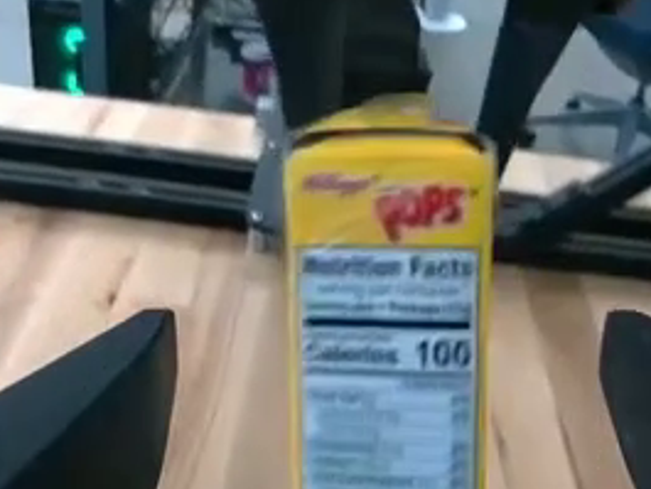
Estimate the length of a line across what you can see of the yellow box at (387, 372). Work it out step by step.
Real size ~ 4.0 cm
Opposite edges: (291, 372), (485, 372)
Apparent size = 485 - 291 = 194 px
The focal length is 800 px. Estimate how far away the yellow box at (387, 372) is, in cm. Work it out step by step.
Depth = focal length * real size / apparent size = 800 * 4.0 / 194 = 16.5 cm
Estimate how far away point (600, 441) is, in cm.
43.9
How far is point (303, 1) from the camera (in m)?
0.188
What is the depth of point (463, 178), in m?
0.154
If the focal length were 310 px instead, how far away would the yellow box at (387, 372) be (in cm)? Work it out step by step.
Depth = focal length * real size / apparent size = 310 * 4.0 / 194 = 6.4 cm
